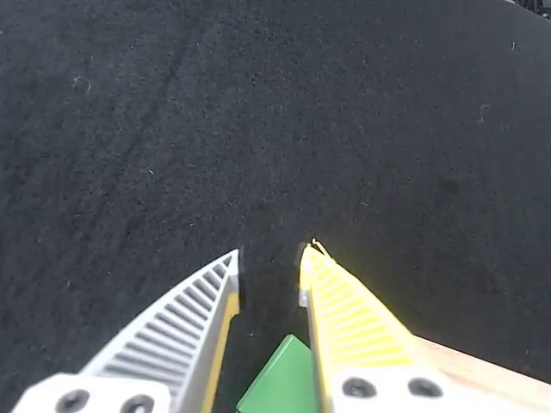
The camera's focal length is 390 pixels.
**Question:** Out of point [70, 305] and point [362, 339], which is closer in?
A: point [362, 339]
B: point [70, 305]
**Answer:** A: point [362, 339]

**Question:** Out of point [335, 173] and point [451, 114], which is closer in?
A: point [335, 173]
B: point [451, 114]
**Answer:** A: point [335, 173]

**Question:** Compute the depth of point [219, 31] in camera coordinates.
A: 11.5 centimetres
B: 6.1 centimetres
C: 40.5 centimetres
D: 21.6 centimetres
**Answer:** D: 21.6 centimetres

**Question:** For this image, determine the depth of point [405, 138].
A: 11.1 centimetres
B: 21.9 centimetres
C: 43.2 centimetres
**Answer:** B: 21.9 centimetres

**Question:** Range to point [535, 183]?
A: 22.9 centimetres
B: 12.7 centimetres
**Answer:** A: 22.9 centimetres

**Question:** How far are point [335, 173] and point [451, 114] from each other?
A: 8.8 centimetres
B: 22.1 centimetres
C: 14.0 centimetres
D: 35.1 centimetres
**Answer:** A: 8.8 centimetres

**Question:** dist point [70, 305] to point [362, 339]?
A: 121.5 centimetres
B: 25.6 centimetres
C: 55.8 centimetres
D: 11.8 centimetres
**Answer:** D: 11.8 centimetres

